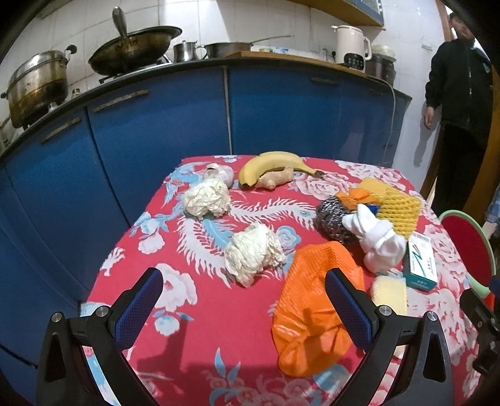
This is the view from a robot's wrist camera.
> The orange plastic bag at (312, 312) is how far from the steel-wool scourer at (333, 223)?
Around 110 mm.
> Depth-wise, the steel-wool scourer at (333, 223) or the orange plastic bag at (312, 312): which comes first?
The closer one is the orange plastic bag.
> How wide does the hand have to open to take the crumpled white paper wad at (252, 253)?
62 mm wide.
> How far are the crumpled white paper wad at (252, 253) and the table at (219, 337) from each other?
The distance is about 85 mm.
